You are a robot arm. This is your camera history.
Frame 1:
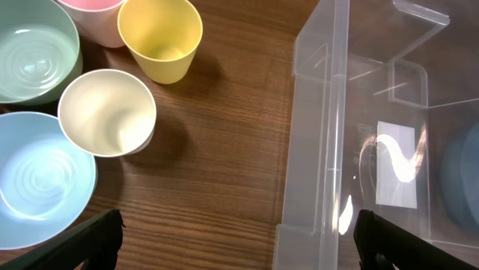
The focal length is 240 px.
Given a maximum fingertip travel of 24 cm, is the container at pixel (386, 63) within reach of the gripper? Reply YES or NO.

NO

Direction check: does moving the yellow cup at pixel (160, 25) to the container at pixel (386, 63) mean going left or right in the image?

right

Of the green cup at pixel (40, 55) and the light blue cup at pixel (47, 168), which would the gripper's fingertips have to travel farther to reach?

the green cup

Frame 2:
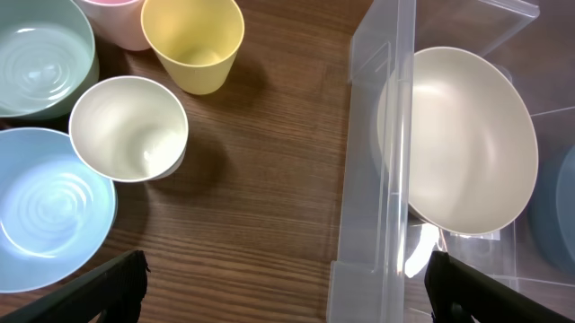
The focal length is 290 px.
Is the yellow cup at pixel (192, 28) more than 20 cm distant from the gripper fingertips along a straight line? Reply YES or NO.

YES

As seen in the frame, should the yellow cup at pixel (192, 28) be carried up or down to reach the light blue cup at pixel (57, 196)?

down

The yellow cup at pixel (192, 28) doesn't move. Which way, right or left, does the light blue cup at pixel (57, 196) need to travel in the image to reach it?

right

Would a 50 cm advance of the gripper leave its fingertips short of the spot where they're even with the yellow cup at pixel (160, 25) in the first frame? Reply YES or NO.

NO

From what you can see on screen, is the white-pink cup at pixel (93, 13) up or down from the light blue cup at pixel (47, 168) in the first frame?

up

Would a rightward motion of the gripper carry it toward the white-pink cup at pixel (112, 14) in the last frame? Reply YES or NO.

NO

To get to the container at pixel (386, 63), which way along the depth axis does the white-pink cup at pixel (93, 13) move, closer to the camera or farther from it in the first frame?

farther

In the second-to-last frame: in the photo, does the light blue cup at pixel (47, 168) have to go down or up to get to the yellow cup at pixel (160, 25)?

up

